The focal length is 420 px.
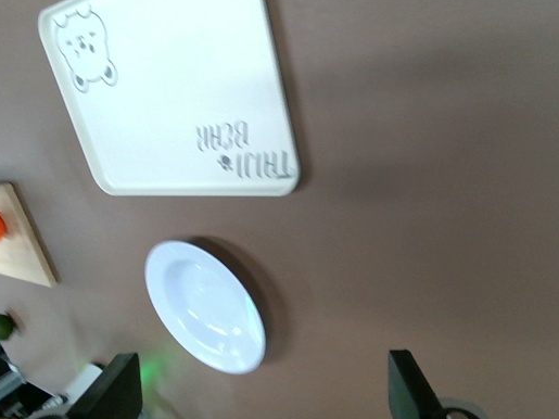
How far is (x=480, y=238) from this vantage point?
37.5 centimetres

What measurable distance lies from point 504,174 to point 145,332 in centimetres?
70.0

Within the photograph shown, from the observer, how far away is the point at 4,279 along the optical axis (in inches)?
45.14

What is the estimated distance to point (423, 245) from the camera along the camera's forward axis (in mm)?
410

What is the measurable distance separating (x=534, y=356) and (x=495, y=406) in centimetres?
8.6

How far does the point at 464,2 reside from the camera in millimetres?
308

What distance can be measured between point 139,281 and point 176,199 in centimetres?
23.3

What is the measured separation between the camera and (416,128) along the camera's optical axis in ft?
1.21

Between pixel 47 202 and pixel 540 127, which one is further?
pixel 47 202

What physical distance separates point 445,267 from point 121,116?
45.7 centimetres

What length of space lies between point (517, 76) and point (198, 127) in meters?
0.34

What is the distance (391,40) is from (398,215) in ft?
0.54

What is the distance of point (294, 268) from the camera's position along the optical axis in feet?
1.72

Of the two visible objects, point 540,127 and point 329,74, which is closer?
point 540,127

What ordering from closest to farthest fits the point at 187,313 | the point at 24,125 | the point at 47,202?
1. the point at 187,313
2. the point at 24,125
3. the point at 47,202

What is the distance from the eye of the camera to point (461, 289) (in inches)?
16.01

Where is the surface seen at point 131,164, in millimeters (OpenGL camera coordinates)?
(-213, 65, -611)

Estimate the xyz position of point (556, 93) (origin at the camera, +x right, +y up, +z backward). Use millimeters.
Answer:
(204, 85, -299)

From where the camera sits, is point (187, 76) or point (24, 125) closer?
point (187, 76)

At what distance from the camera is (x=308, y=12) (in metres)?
0.38

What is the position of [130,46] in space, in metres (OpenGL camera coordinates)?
(-0.182, 0.200, -0.515)

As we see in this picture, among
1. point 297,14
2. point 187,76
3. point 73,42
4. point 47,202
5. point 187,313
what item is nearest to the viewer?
point 297,14

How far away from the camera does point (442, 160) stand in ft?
1.20
